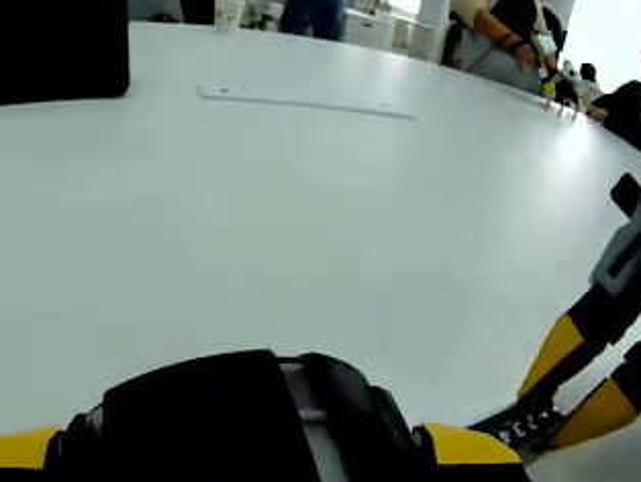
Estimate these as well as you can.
Input: Range to the case at pixel (231, 470)?
Output: 6.9 cm
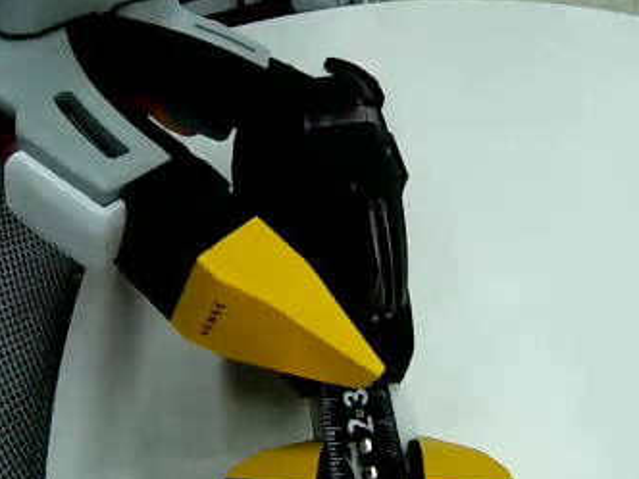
Input: Range to the blade at pixel (357, 439)?
Output: 10.6 cm
